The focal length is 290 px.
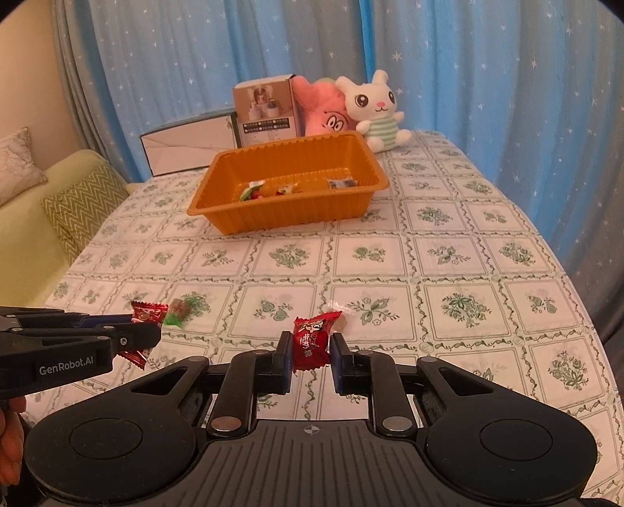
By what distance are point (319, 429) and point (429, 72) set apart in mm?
850

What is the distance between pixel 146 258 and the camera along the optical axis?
410 mm

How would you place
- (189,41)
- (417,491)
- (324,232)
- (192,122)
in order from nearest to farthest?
1. (417,491)
2. (324,232)
3. (192,122)
4. (189,41)

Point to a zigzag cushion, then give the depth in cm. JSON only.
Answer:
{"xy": [84, 202], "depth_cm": 98.6}

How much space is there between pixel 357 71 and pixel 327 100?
20.6 cm

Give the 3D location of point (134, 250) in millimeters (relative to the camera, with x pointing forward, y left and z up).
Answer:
(435, 303, 32)

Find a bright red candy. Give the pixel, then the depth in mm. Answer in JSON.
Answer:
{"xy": [312, 341], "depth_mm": 138}

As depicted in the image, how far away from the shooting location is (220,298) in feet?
1.08

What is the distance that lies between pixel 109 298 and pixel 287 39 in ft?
2.79

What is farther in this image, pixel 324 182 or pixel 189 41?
pixel 189 41

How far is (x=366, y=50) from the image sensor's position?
61.5 centimetres

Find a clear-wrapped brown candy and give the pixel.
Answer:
(343, 320)

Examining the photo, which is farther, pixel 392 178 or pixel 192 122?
pixel 192 122

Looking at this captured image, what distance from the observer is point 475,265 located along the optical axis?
12.34 inches

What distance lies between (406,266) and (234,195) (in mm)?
336

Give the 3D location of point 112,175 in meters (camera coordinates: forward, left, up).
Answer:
(1.115, 0.959, 0.454)

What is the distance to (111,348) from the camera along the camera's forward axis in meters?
0.13

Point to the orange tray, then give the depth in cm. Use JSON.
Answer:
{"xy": [288, 210], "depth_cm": 39.0}

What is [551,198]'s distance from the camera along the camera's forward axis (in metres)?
0.71

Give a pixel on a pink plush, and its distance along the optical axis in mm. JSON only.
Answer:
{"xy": [325, 111], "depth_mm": 584}

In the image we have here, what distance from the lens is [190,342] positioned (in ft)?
0.93

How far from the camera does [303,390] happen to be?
23.3 cm

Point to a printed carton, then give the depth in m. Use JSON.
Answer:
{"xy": [267, 111], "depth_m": 0.583}
